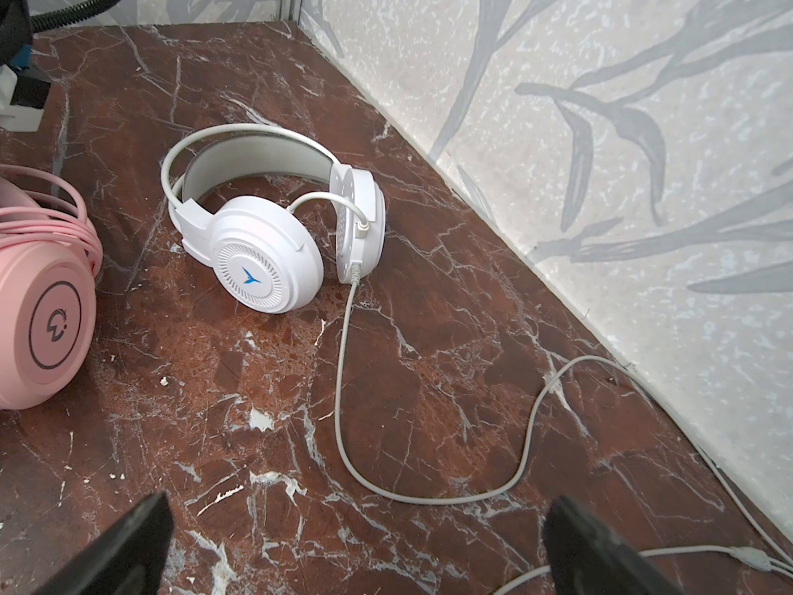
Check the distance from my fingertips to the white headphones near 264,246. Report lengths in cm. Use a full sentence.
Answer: The separation between the fingertips and the white headphones near 264,246 measures 21.0 cm.
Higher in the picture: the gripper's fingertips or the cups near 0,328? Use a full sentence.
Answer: In the picture, the cups near 0,328 appears higher than the gripper's fingertips.
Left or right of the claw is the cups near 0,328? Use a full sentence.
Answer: From the hand's current position, the cups near 0,328 is to the left.
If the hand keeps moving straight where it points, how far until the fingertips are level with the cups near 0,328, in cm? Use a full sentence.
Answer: Projected onto the approach axis, the distance from the fingertips to the cups near 0,328 comes to 11.0 cm.
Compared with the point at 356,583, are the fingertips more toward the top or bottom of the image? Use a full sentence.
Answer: The fingertips are nearer the top of the image than the point at 356,583.
